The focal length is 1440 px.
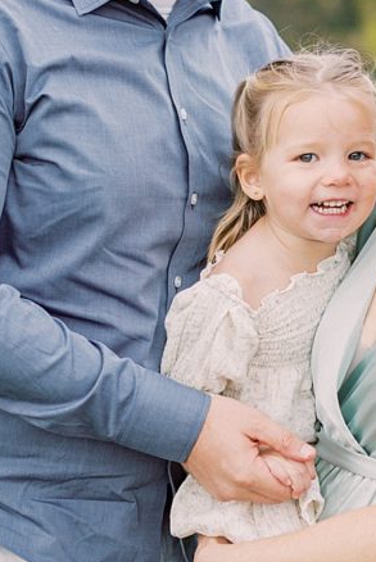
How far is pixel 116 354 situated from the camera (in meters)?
2.42

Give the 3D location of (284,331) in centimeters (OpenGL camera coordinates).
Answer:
(16, -8, -239)

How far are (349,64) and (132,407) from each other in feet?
2.25

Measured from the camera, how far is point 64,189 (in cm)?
240

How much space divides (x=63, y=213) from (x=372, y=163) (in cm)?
52

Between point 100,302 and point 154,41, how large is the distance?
49 centimetres

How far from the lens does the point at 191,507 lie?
2441 mm

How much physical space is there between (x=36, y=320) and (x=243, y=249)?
40cm

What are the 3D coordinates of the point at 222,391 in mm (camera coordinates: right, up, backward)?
(58, -186, -2416)

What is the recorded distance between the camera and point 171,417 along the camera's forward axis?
231 cm

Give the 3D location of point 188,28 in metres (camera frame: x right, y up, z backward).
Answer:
(0.00, 0.47, -2.70)

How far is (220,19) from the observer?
9.34 feet

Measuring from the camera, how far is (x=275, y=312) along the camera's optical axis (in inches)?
94.2

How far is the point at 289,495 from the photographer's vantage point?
2279 mm

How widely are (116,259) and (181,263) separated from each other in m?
0.15

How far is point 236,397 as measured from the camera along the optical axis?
244 cm

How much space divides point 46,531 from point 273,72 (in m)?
0.87

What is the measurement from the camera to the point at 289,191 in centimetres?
236
